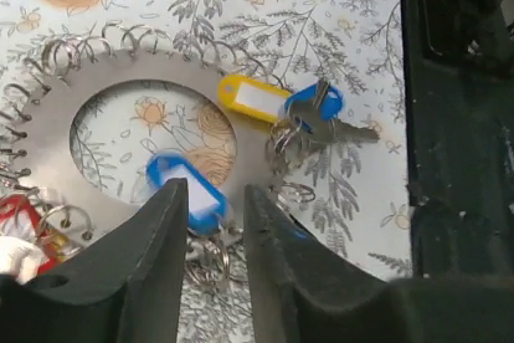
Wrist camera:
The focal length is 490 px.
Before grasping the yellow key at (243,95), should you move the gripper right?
Yes.
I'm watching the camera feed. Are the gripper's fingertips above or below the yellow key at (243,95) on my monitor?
Below.
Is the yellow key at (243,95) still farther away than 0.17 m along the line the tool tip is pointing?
No.
